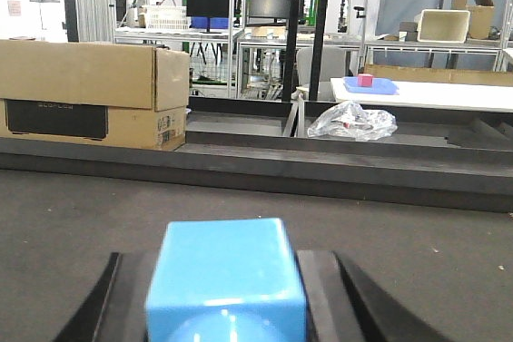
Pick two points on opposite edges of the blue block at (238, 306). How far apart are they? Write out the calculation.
Physical span ≈ 3.0 cm
Endpoints: (146, 306), (307, 306)
Span in the image = 307 − 146 = 161 px
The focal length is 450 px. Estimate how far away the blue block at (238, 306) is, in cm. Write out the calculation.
Depth = focal length × physical span / span in the image = 450 × 3.0 / 161 = 8.4 cm
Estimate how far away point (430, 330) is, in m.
0.08
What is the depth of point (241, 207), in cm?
86.7
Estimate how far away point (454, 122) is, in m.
1.68
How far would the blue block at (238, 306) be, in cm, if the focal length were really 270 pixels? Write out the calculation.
Depth = focal length × physical span / span in the image = 270 × 3.0 / 161 = 5.0 cm
